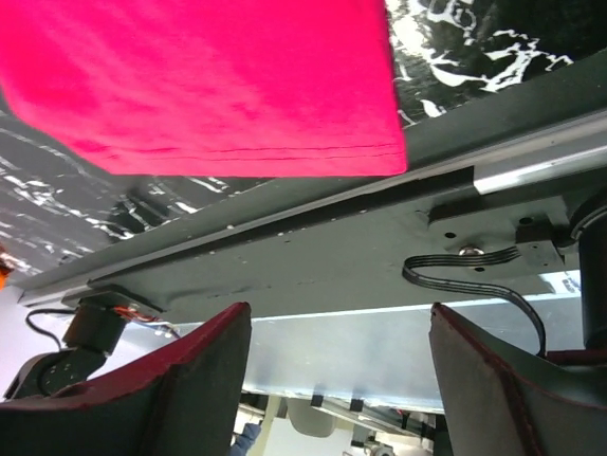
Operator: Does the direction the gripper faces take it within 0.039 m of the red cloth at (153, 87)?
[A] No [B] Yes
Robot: A
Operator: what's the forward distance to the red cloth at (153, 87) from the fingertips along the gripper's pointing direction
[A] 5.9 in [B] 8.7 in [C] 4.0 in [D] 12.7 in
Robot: C
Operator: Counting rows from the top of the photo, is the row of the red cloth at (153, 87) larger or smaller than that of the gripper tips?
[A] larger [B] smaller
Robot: B
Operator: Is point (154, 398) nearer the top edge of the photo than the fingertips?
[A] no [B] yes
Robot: A
